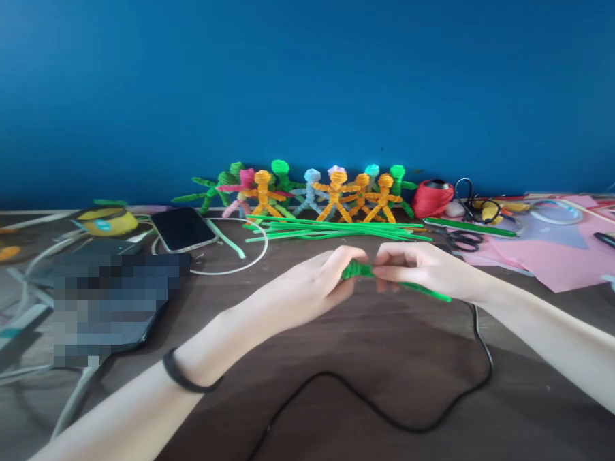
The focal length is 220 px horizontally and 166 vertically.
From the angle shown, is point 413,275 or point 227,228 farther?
point 227,228

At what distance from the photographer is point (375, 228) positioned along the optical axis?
1.236 feet

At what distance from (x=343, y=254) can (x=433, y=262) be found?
0.283ft

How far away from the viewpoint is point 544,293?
0.821ft

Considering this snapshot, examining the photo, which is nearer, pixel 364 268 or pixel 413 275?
pixel 413 275

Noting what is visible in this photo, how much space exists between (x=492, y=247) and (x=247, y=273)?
404 mm

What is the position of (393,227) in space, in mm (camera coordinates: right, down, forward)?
(158, -7, 380)

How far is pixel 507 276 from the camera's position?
0.28m

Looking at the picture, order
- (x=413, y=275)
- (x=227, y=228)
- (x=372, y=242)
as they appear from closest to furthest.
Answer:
(x=413, y=275) → (x=372, y=242) → (x=227, y=228)

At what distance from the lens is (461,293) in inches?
6.59

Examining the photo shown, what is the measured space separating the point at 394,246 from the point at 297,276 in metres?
0.10

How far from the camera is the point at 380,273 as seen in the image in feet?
0.68

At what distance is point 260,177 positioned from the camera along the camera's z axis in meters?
0.38

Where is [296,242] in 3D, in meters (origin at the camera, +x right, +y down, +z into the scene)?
(-0.017, 0.028, 0.387)

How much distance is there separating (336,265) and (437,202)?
298mm

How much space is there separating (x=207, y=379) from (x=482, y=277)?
236 mm

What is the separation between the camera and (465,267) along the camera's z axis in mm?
172

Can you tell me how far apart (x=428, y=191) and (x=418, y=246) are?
8.77 inches

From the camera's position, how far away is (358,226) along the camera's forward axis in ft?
1.26

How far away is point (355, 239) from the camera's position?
0.38 metres

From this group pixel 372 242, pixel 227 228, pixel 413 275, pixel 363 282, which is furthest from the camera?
pixel 227 228

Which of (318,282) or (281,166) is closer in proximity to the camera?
(318,282)

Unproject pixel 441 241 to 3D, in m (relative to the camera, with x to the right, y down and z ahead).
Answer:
(0.235, 0.026, 0.347)
